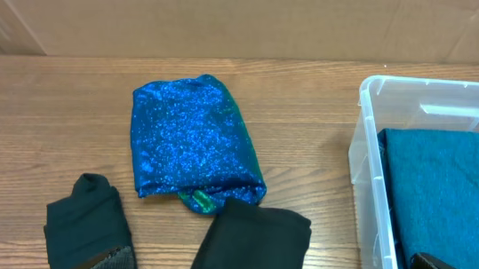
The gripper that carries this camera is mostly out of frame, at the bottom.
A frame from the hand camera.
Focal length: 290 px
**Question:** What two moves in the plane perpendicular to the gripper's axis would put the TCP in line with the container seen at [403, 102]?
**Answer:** right by 18.4 cm, then down by 2.9 cm

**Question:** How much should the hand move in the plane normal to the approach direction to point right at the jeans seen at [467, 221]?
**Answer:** right by 23.3 cm, then down by 14.1 cm

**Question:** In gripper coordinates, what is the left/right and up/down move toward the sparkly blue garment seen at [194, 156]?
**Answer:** left by 10.2 cm, then down by 9.6 cm

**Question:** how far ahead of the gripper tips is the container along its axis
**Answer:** ~31.7 cm

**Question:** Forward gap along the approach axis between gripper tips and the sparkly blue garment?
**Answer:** ~28.4 cm

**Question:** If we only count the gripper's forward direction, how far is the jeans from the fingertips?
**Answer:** ~20.1 cm

